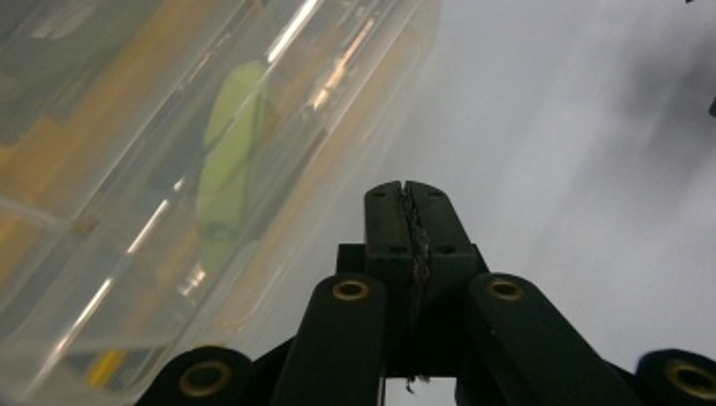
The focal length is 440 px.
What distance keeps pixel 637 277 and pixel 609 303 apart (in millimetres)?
29

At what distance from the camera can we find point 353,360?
5.9cm

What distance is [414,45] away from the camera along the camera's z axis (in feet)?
1.288

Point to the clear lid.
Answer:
(134, 145)

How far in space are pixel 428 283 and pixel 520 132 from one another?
1.021 feet

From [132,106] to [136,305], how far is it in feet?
0.373

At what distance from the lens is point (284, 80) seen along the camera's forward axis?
24.9cm

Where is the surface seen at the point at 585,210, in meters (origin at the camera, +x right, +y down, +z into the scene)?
(0.175, 0.005, 0.336)

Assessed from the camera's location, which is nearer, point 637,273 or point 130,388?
point 130,388

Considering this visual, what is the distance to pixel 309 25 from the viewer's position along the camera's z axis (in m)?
0.245

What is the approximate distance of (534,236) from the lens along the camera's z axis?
334mm

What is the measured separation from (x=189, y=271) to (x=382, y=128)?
0.195 metres

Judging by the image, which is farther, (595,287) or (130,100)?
(595,287)

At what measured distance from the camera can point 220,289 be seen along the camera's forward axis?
0.306m

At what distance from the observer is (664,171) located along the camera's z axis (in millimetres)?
339

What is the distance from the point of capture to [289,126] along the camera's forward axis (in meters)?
0.274

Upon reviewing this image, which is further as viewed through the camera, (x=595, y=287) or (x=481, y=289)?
(x=595, y=287)

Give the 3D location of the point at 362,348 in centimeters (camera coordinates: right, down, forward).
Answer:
(0.1, 2.0, 6.2)
